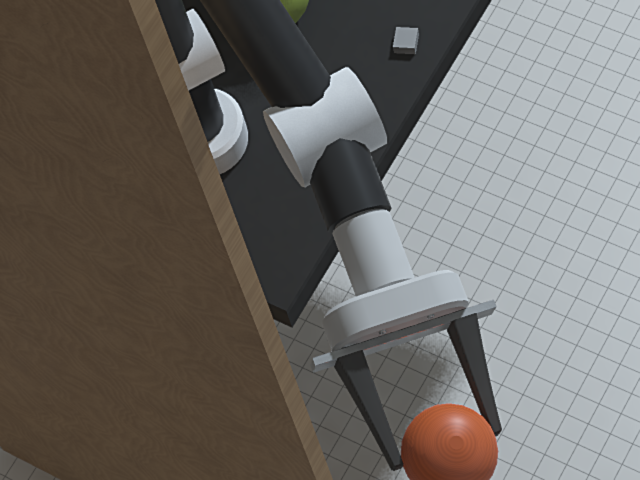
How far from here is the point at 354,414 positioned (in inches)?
98.75

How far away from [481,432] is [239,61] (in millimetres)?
646

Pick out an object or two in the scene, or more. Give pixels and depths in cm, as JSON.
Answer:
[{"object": "block", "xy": [406, 40], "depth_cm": 179.2}]

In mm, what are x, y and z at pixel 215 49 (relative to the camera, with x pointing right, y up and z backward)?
(-86, 158, -1640)

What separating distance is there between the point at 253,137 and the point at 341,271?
2.775ft

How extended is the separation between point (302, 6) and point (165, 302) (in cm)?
30.9

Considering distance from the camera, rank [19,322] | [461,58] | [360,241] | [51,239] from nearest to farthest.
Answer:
1. [360,241]
2. [51,239]
3. [19,322]
4. [461,58]

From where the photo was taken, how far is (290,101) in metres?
1.331

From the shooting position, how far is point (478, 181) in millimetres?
2643

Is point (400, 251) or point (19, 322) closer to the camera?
point (400, 251)

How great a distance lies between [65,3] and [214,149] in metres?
0.483

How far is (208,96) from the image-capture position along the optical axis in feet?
5.565

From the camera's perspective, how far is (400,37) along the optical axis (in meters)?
1.794

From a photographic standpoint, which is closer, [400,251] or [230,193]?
[400,251]

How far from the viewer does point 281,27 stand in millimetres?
1328

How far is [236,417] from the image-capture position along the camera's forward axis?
1.863m

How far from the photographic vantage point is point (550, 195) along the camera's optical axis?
2.618 meters

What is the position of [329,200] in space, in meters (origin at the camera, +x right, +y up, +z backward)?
(0.006, 0.026, -1.324)
